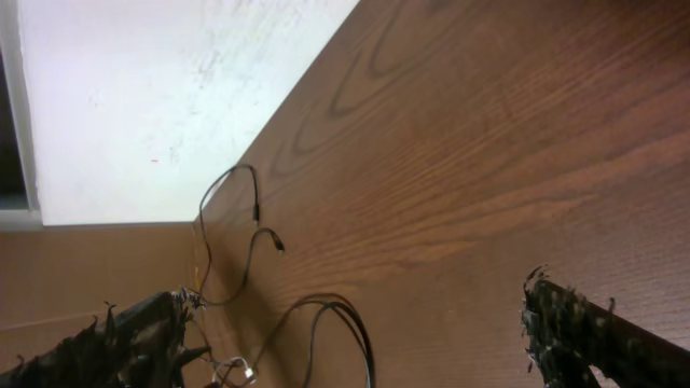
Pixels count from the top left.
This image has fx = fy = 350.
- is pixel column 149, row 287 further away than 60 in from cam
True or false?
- False.
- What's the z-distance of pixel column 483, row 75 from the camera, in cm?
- Roughly 32.4 cm.
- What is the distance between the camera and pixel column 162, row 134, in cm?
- Roughly 63.2 cm.
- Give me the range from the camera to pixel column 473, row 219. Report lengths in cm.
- Roughly 32.9 cm.
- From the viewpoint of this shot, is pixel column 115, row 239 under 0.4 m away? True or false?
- False.
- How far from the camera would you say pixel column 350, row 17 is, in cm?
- Roughly 47.8 cm.
